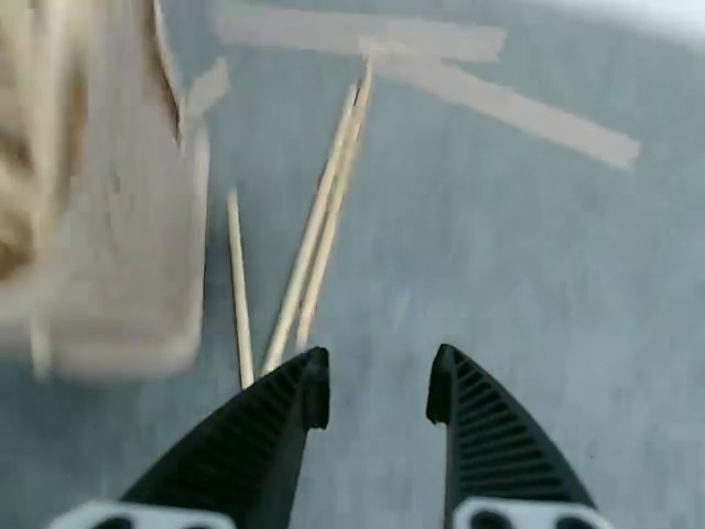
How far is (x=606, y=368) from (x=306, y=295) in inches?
6.56

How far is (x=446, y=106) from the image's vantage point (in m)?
0.317

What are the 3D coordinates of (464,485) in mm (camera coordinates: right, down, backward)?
(16, 36, -82)

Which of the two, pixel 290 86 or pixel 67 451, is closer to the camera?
pixel 67 451

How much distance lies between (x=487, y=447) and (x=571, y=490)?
0.015 meters

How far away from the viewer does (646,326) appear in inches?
11.07

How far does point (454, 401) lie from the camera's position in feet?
0.342

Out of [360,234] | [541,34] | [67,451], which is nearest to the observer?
[67,451]

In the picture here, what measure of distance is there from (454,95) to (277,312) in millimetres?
180

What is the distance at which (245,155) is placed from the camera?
289 millimetres

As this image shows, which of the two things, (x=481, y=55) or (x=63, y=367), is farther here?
(x=481, y=55)

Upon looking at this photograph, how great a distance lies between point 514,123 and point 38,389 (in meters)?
0.302

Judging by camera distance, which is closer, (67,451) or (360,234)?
(67,451)

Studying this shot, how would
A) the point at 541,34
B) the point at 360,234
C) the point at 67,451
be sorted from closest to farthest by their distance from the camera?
the point at 67,451, the point at 360,234, the point at 541,34

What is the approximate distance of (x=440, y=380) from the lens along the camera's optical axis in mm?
117

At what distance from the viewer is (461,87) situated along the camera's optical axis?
324 mm

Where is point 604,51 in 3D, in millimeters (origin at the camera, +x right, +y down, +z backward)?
(165, -149, -348)

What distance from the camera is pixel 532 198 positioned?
0.301m

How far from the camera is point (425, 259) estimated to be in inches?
10.99

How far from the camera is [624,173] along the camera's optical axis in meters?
0.315

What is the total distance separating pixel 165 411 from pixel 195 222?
3.90 inches

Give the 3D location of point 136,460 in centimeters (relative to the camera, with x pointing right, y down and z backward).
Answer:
(-10.6, 9.0, -22.9)

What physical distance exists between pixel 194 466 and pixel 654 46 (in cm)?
40.6
